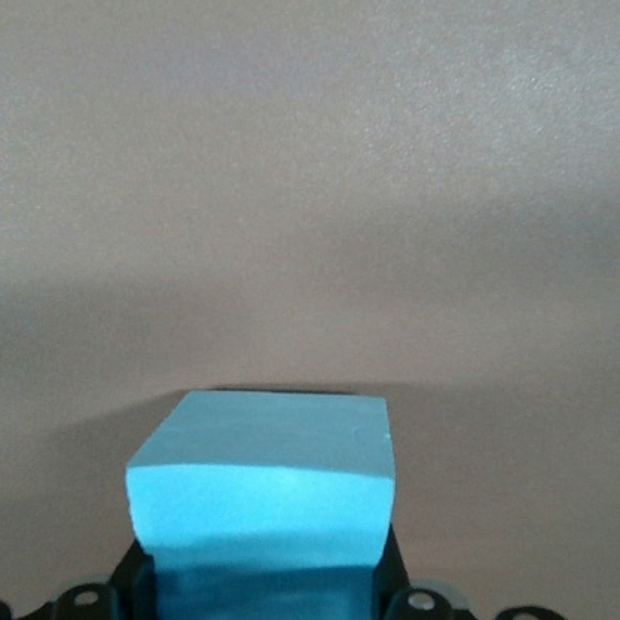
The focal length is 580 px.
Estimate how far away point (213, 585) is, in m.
0.131
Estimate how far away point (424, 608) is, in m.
0.113
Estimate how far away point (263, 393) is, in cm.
18.4
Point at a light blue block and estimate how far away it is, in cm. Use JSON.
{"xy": [262, 489], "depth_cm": 12.7}
